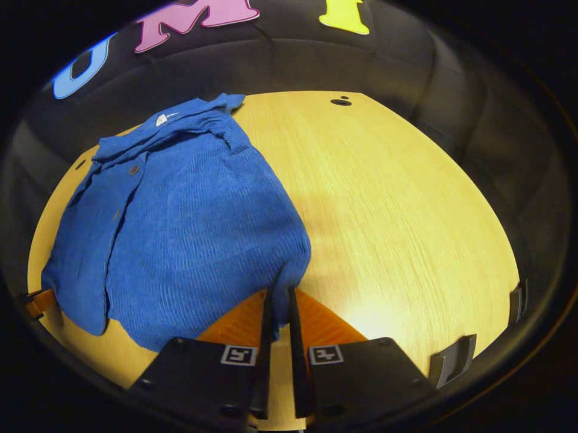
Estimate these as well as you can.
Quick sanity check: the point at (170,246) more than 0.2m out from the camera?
nope
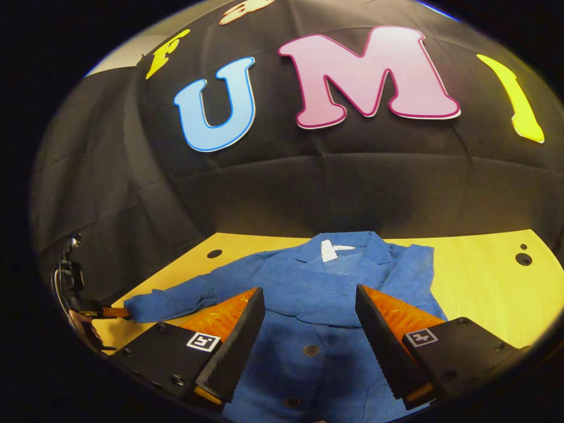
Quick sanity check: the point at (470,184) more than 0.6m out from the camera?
nope
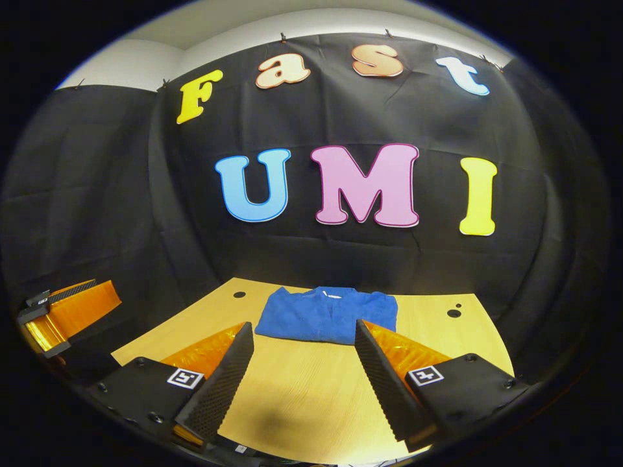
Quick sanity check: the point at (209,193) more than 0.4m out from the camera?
yep
